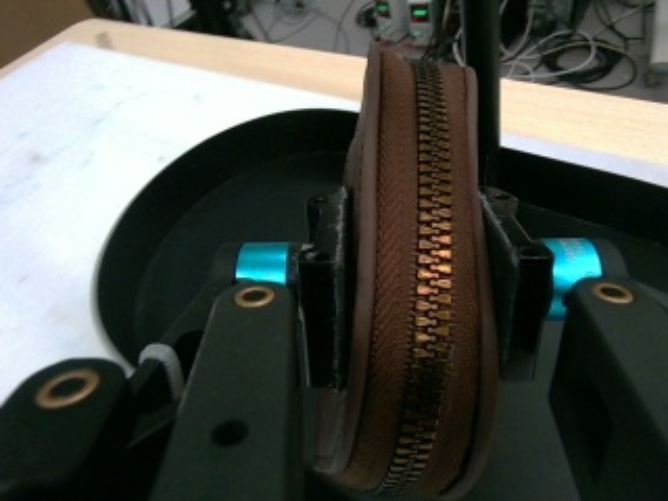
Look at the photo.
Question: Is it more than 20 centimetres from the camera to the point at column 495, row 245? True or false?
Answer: false

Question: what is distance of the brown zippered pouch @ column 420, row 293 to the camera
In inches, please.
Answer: around 3.3 inches

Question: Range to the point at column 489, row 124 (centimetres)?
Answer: around 17.0 centimetres

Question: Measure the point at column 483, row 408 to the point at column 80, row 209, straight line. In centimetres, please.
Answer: around 28.1 centimetres

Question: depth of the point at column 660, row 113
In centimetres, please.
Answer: around 24.1 centimetres

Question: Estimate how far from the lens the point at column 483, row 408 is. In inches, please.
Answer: around 3.4 inches

